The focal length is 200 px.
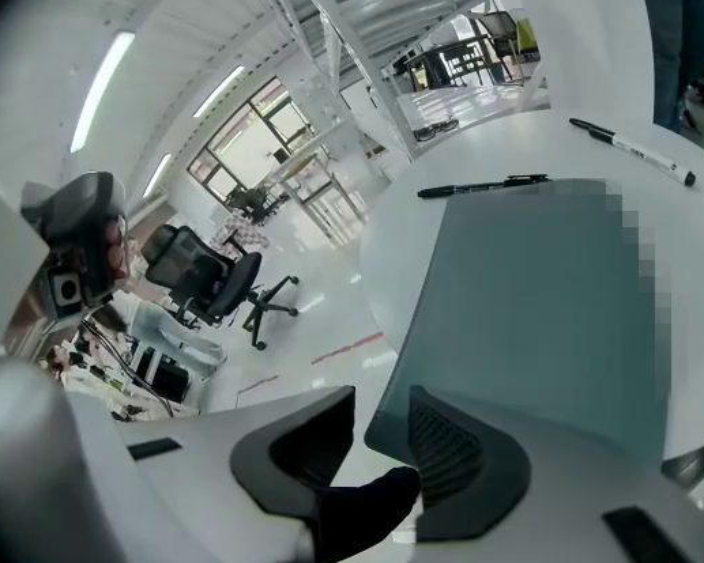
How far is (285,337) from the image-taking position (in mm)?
1475

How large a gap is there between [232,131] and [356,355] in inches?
212.00

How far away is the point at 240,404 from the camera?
1.38m

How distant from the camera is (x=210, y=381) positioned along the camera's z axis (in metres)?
1.90

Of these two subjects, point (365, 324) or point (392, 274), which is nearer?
point (392, 274)

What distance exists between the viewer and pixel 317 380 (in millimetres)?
1075

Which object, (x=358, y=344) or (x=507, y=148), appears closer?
(x=507, y=148)

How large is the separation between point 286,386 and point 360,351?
0.56 metres

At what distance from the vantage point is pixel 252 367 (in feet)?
5.00

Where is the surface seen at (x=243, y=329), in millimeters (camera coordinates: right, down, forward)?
(-1117, 481, 1996)

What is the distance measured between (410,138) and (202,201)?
567.3 cm

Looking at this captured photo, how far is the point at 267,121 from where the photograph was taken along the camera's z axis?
3828mm

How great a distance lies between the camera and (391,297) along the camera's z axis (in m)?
0.18

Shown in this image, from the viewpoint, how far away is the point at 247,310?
216.2 centimetres

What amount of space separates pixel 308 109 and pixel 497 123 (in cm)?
468.7

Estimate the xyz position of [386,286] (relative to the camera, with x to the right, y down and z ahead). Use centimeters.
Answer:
(3.2, 0.4, 19.0)
